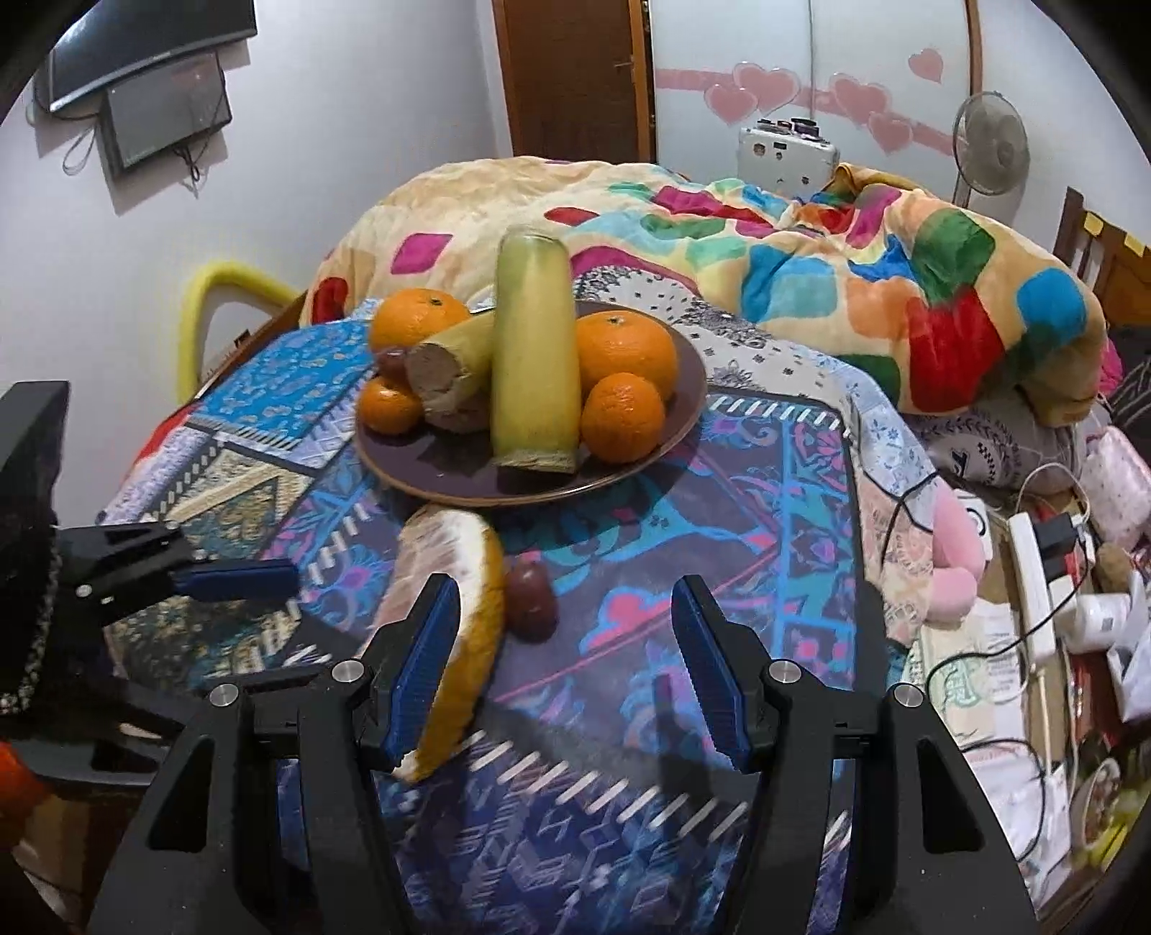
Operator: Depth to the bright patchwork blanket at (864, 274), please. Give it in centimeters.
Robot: 43 cm.
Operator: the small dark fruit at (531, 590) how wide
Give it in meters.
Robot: 0.02 m.
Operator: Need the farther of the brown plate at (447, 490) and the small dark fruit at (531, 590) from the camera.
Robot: The brown plate.
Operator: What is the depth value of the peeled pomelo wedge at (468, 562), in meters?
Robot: 0.15 m.
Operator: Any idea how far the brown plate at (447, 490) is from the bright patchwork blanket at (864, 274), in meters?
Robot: 0.56 m.
